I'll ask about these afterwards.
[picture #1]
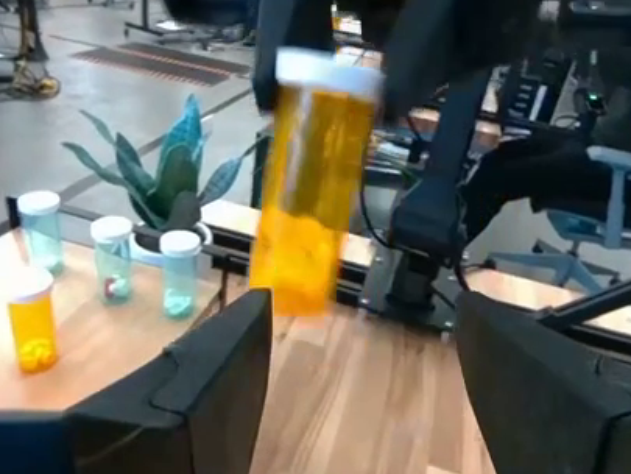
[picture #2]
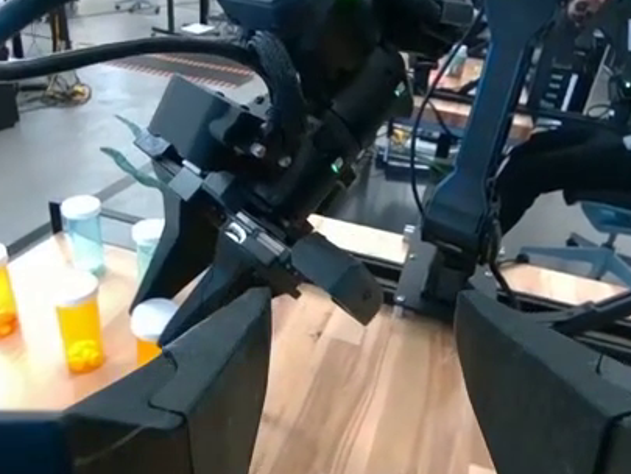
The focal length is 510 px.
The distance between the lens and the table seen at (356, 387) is 0.529 meters.
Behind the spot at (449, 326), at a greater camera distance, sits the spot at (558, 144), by 1.163 meters.
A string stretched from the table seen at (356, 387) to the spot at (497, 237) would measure 0.242 meters.
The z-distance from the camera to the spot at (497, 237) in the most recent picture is 0.593 meters.
